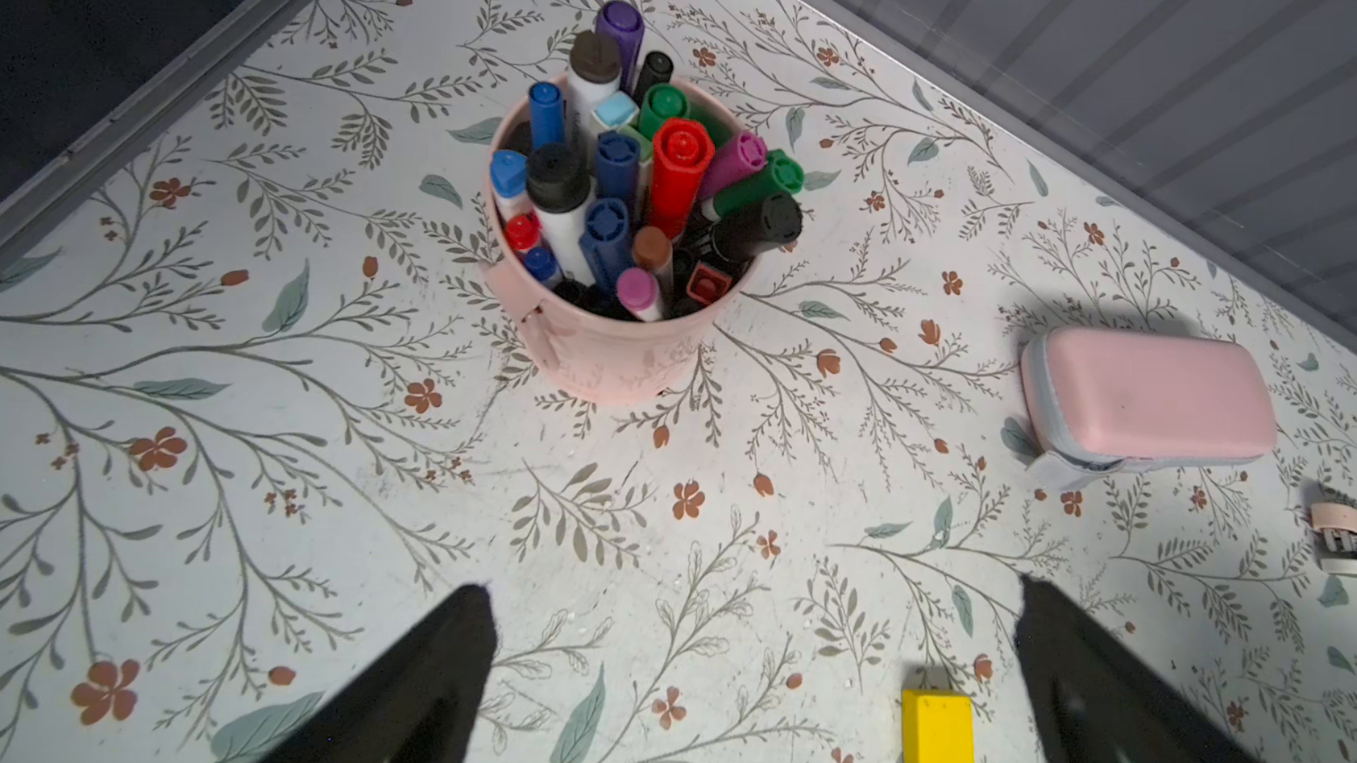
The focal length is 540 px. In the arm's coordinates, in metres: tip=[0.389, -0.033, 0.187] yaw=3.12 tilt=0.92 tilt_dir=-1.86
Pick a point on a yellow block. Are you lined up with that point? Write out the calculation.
Yellow block: at (937, 714)
Spot straight below the gripper: (632, 575)
Offset right in the picture ~ 0.140 m
Offset up in the picture ~ -0.055 m
Picture right, in the arm's axes = (cos(yaw), sin(yaw)) = (cos(3.12), sin(3.12)) = (-1.000, 0.022)
Picture up, in the arm's axes = (-sin(yaw), cos(yaw)) = (-0.022, -1.000)
Move = offset right * picture right + offset up * picture up = 0.140 * (-1.000, 0.022) + (-0.055) * (-0.022, -1.000) = (-0.139, 0.058) m
New position = tip + move = (0.389, -0.033) + (-0.139, 0.058) = (0.250, 0.025) m
Distance to move = sqrt((-0.139)**2 + 0.058**2) = 0.151 m
Lined up (within 0.02 m)? 0.151 >= 0.02, so no
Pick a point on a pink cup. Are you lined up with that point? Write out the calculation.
Pink cup: at (609, 361)
Spot straight below the gripper: (632, 575)
Offset right in the picture ~ -0.022 m
Offset up in the picture ~ 0.068 m
Picture right, in the arm's axes = (cos(yaw), sin(yaw)) = (cos(3.12), sin(3.12)) = (-1.000, 0.022)
Picture up, in the arm's axes = (-sin(yaw), cos(yaw)) = (-0.022, -1.000)
Move = offset right * picture right + offset up * picture up = -0.022 * (-1.000, 0.022) + 0.068 * (-0.022, -1.000) = (0.021, -0.068) m
New position = tip + move = (0.389, -0.033) + (0.021, -0.068) = (0.410, -0.101) m
Distance to move = sqrt(0.021**2 + (-0.068)**2) = 0.071 m
Lined up (within 0.02 m)? 0.071 >= 0.02, so no
